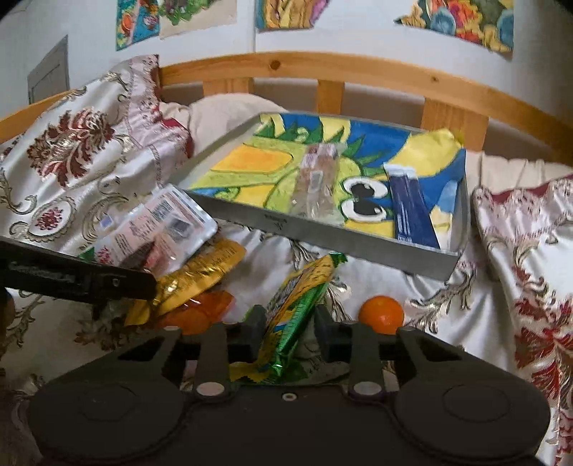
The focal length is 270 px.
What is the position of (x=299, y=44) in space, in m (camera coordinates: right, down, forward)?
(0.020, -0.408, 0.424)

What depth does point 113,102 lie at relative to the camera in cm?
37.1

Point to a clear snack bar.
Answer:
(315, 179)

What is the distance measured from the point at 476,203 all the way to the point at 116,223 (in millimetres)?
378

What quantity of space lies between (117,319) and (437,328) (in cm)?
24.1

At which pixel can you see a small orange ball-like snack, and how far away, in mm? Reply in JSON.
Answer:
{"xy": [381, 314], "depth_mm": 173}

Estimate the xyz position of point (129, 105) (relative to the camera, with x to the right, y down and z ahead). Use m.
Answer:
(-0.326, -0.288, 0.415)

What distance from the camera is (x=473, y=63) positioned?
31.1cm

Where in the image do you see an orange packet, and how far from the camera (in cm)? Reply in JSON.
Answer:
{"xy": [204, 312], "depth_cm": 16.6}

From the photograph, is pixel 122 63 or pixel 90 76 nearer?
pixel 122 63

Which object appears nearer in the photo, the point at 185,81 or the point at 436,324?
the point at 436,324

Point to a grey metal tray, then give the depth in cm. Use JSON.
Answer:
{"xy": [322, 237], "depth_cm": 23.7}

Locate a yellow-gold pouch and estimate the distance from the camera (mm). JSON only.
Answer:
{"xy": [204, 272], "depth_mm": 181}

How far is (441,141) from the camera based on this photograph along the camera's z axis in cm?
31.9

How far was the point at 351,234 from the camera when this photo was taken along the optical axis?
8.64 inches

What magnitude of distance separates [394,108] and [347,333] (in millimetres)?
428

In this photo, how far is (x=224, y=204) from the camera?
0.898ft

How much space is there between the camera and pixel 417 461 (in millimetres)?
33

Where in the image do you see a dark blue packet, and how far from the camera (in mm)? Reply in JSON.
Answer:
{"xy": [408, 204], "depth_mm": 259}

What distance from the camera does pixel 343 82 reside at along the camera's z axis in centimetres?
38.8

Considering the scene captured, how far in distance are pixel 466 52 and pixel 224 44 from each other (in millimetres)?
509

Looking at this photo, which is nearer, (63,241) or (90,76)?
(63,241)

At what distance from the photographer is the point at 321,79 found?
0.40 metres
